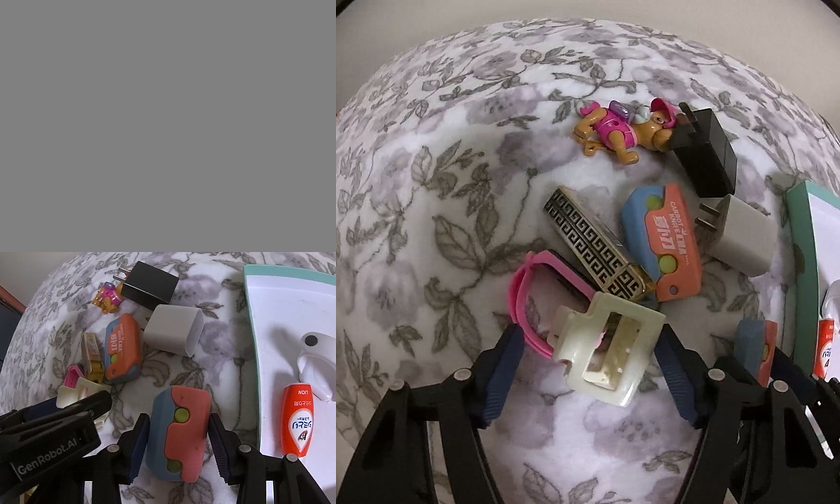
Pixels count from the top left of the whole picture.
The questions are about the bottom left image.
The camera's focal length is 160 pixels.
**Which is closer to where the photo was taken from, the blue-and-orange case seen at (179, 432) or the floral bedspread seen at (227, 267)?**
The blue-and-orange case.

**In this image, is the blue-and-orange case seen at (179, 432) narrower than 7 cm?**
Yes.

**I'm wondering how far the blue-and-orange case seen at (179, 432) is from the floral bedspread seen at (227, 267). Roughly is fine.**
19 cm.

